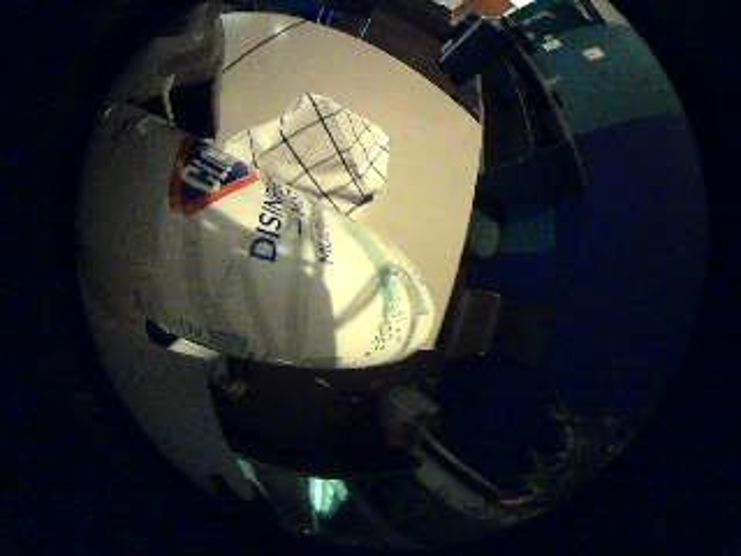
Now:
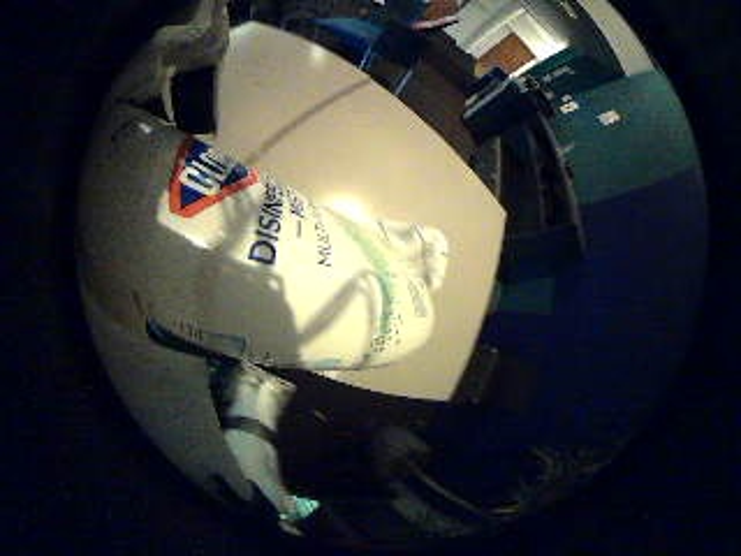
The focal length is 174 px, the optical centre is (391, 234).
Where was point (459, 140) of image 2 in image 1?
[437, 81]
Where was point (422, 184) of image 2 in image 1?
[360, 89]
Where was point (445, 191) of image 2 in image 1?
[393, 95]
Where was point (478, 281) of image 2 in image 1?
[450, 194]
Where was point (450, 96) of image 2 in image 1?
[423, 42]
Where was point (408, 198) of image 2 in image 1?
[341, 102]
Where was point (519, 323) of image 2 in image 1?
[521, 263]
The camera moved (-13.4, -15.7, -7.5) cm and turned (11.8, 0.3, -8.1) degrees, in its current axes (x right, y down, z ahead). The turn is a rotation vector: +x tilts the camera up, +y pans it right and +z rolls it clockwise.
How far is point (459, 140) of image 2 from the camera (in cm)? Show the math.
Same point in image 1: (437, 81)
Lens distortion: too large to triangulate
Depth ≈ 229.2 cm
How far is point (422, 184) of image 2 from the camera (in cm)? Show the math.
Same point in image 1: (360, 89)
Lens distortion: too large to triangulate
Depth ≈ 52.5 cm
